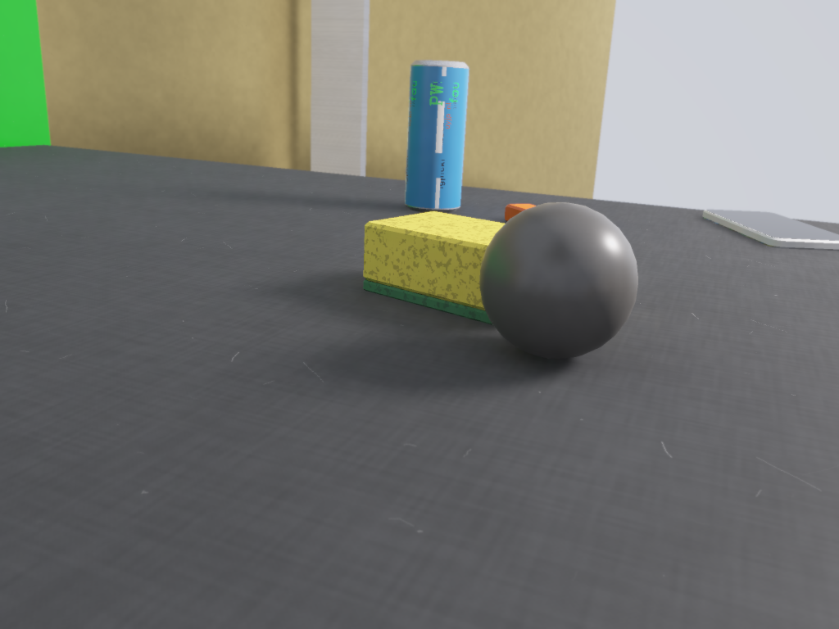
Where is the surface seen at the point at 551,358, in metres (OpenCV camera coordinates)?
(0.056, 0.019, 0.310)

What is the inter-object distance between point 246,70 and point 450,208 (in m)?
2.447

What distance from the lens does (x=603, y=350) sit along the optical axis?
329 mm

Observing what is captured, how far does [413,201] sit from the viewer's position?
67.5 centimetres

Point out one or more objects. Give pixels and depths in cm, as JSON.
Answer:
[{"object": "phone", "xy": [774, 229], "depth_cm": 62.4}, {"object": "can", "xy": [436, 135], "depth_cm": 65.0}]

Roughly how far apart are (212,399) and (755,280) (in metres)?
0.368

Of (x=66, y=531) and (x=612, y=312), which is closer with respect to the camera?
(x=66, y=531)

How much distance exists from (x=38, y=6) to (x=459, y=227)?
7.737 ft

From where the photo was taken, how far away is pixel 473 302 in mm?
361

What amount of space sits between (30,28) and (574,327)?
1105mm

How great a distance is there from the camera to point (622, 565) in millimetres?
178

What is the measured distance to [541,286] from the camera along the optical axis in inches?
11.04

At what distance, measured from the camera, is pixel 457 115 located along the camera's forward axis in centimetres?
65.1

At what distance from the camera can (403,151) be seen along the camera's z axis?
3.689 m

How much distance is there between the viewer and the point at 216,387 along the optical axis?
269 mm

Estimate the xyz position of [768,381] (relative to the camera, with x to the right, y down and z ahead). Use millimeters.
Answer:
(145, 28, 302)

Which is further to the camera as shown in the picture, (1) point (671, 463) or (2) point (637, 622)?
(1) point (671, 463)
